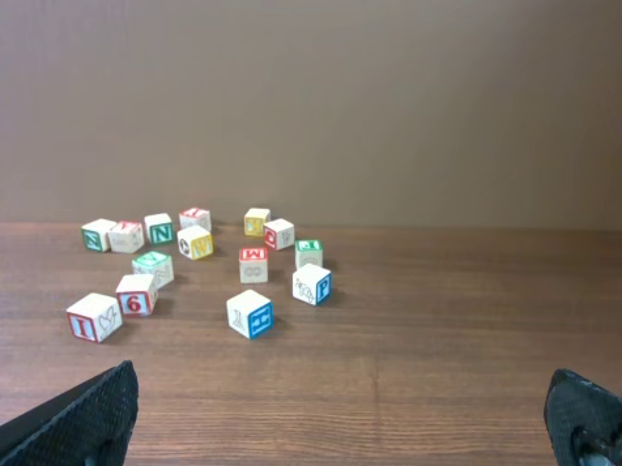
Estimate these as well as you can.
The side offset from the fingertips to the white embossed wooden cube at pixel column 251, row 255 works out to 11 cm to the left.
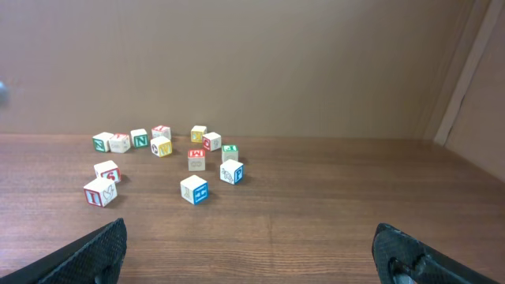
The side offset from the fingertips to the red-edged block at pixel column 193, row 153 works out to 11 cm to the left.
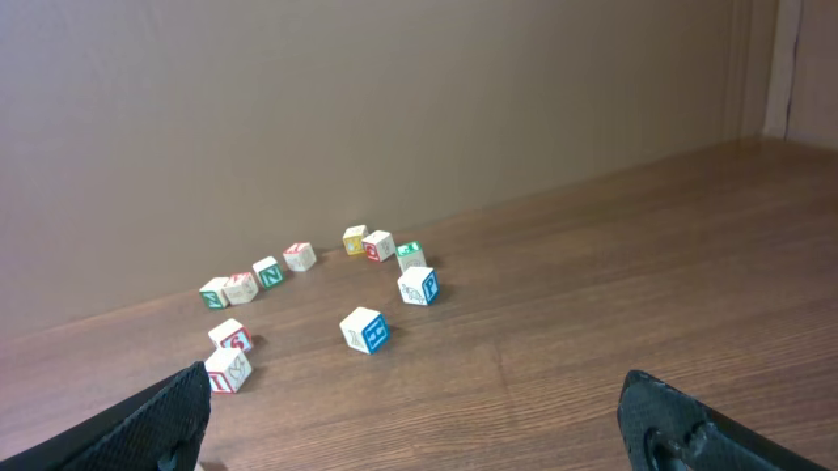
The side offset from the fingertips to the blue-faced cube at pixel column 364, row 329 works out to 5 cm to the left.
